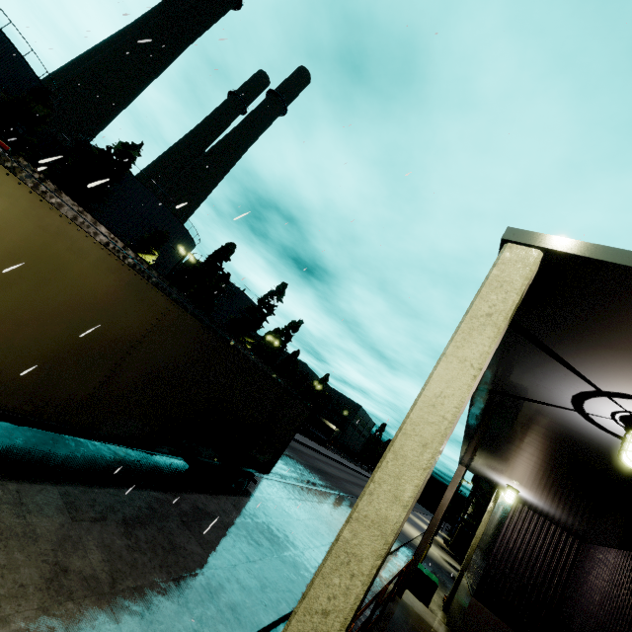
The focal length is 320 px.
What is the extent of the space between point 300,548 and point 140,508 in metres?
5.53

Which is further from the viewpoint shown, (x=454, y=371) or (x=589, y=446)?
(x=589, y=446)

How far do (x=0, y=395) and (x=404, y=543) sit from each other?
26.4 metres

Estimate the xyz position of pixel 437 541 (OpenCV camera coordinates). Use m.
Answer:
(17.08, 31.60, 44.25)

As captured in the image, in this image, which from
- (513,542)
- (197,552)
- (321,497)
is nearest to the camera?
(197,552)

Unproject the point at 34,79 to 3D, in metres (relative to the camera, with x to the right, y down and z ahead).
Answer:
(-26.22, -22.00, 29.39)

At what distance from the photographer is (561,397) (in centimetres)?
364

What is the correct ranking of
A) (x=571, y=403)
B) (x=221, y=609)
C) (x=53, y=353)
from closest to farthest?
1. (x=571, y=403)
2. (x=53, y=353)
3. (x=221, y=609)

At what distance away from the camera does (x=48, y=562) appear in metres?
3.89

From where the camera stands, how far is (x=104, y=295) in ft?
15.3

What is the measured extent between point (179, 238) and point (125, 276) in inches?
1675

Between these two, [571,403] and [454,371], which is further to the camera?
[571,403]

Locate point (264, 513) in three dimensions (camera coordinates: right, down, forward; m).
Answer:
(-1.65, 6.29, 10.03)

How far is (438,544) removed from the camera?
4134 cm

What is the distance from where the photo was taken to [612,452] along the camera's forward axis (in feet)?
13.1

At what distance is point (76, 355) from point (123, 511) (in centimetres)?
309

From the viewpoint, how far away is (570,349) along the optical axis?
2.87 m

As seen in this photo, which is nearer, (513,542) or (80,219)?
(80,219)

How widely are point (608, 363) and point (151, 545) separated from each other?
22.5ft

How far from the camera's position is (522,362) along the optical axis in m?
3.53

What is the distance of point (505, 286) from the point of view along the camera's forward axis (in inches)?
84.8

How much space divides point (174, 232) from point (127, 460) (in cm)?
4008

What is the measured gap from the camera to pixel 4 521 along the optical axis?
13.1ft
